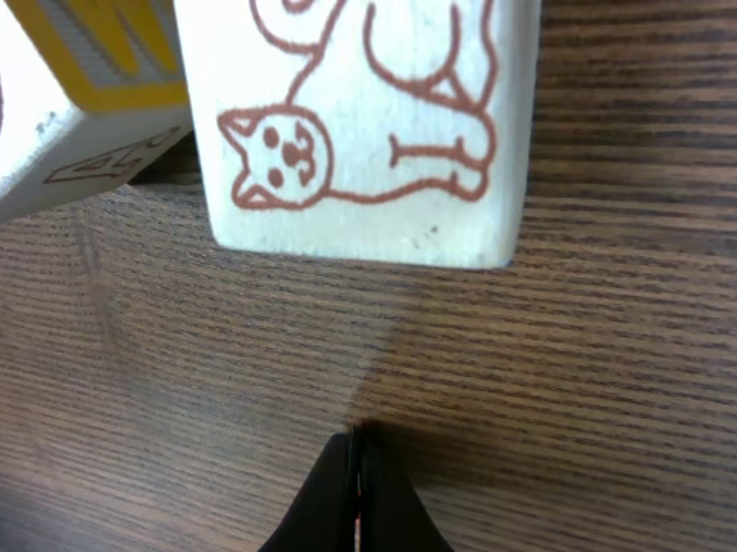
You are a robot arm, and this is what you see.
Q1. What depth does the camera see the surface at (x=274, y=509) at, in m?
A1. 0.113 m

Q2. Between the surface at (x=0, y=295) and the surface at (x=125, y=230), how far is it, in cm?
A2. 4.6 cm

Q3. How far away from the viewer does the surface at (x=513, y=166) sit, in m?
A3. 0.041 m

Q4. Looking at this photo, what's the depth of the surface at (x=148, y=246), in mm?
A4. 95 mm

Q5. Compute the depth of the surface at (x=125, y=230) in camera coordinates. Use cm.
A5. 9.5 cm

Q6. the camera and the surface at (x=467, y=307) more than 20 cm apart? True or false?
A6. False

